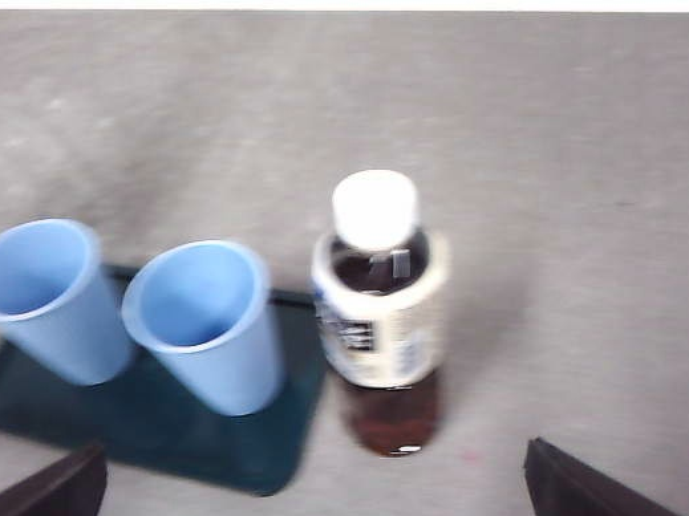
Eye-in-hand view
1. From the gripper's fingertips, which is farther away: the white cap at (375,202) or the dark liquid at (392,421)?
dark liquid
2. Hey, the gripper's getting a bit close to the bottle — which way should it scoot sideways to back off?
left
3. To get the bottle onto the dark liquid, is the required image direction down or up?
down
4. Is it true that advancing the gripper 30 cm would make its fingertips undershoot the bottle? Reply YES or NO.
NO
